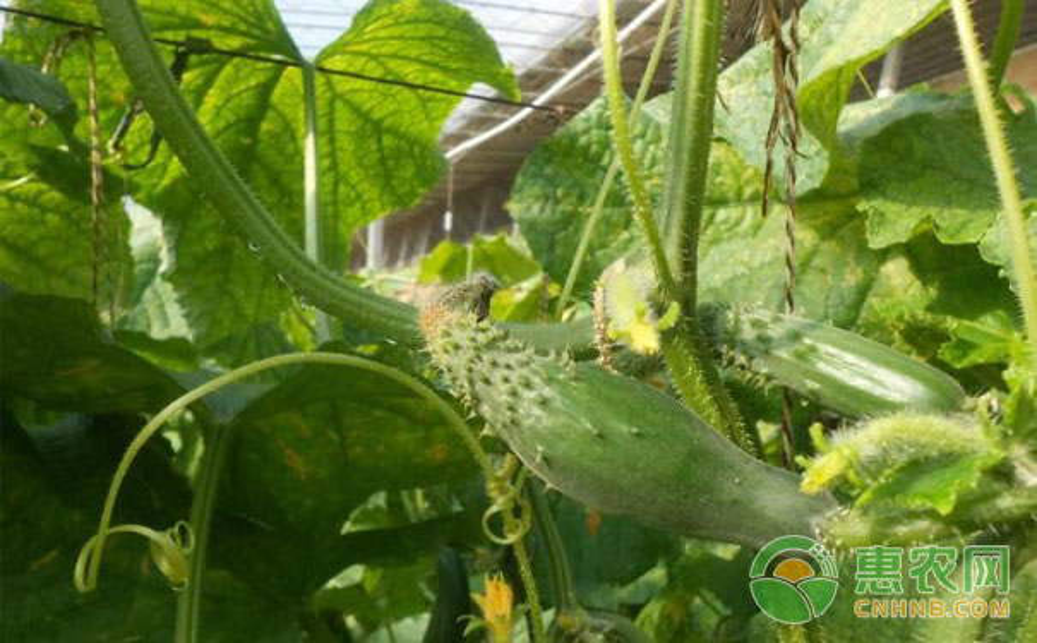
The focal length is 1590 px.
Ranking the plant tendril @ (160, 549) and the small young cucumber @ (617, 441) by distance from the camera, which comes out farther?
=> plant tendril
What is the depth value of the surface at (761, 254) in inches? A rough figure will do.
=> 24
What distance separates the large green leaf @ (724, 223) from the camera in inches? A rough figure will do.
=> 25
Estimate how far from the lens the surface at (816, 354) is. Use inches. A rough figure will do.
=> 17
Estimate depth: the surface at (285, 417). Use inches. A rough figure will do.
=> 23
What's the camera's distance to the surface at (261, 518) in inches? A rough figure will do.
=> 24
